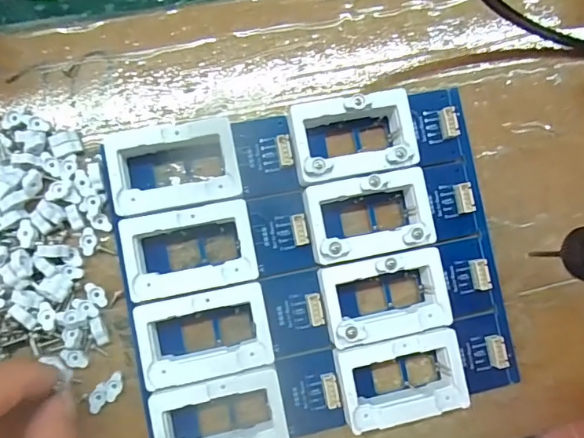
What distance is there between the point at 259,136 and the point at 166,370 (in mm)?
123

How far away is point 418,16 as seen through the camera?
0.265m

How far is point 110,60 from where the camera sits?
9.70 inches

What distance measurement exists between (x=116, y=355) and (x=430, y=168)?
0.623 ft

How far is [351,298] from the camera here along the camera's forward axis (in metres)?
0.247

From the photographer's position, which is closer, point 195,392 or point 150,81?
point 195,392

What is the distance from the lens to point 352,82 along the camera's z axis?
0.851 feet

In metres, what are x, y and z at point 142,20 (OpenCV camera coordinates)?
(-0.078, -0.104, 0.249)

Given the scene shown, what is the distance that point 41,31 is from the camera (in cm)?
24.4

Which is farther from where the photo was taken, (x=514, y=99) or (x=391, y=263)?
(x=514, y=99)

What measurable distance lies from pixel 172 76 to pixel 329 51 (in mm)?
85

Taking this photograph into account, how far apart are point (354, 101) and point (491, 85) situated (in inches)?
3.46

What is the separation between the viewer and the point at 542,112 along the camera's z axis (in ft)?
0.886

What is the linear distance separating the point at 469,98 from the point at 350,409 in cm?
17.8

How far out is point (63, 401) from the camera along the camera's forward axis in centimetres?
20.4

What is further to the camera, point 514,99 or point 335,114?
point 514,99

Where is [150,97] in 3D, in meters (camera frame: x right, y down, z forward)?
(-0.073, -0.063, 0.247)

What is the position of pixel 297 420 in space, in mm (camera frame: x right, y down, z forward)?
(3, 102, 242)

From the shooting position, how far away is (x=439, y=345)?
236 mm

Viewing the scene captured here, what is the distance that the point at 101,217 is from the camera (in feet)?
0.781

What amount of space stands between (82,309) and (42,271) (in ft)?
0.083
